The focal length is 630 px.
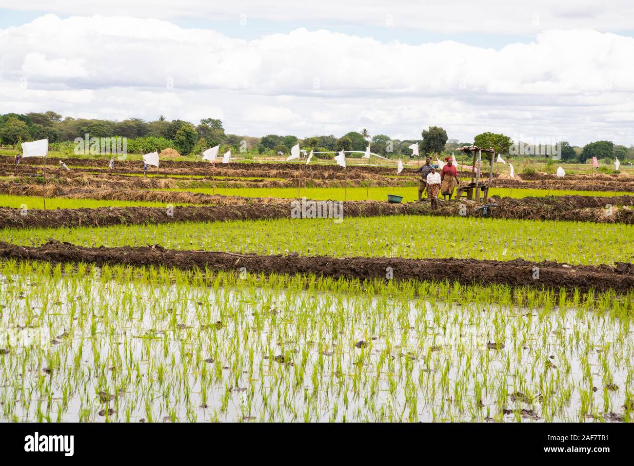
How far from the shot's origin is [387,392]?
159 inches

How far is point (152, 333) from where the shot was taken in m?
5.25

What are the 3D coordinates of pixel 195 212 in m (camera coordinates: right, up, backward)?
(-2.81, 0.48, -14.57)

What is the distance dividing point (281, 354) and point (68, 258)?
15.9 ft

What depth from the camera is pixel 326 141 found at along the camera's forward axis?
7981 centimetres

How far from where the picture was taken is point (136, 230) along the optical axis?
40.4ft

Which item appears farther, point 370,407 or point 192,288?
point 192,288

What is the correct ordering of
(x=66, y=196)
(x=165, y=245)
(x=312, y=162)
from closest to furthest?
(x=165, y=245), (x=66, y=196), (x=312, y=162)

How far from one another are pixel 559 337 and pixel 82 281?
5.19 metres

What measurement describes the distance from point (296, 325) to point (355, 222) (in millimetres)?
9430

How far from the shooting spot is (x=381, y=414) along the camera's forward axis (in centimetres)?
366

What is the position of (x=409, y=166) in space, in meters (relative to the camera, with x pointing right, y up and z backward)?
(7.46, 5.31, -50.59)

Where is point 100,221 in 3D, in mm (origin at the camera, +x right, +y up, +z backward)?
(-4523, 239, -13148)

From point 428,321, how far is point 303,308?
1.24m

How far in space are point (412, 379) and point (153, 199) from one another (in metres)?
15.9

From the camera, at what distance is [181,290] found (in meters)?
7.00

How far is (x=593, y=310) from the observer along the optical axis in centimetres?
636

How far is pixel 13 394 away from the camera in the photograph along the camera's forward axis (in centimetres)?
381

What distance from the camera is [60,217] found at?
41.3 ft

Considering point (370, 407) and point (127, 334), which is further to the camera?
point (127, 334)

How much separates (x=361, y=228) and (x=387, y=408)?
9.71 m

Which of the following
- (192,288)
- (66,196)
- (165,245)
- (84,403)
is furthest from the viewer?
(66,196)

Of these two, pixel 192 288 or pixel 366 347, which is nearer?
pixel 366 347
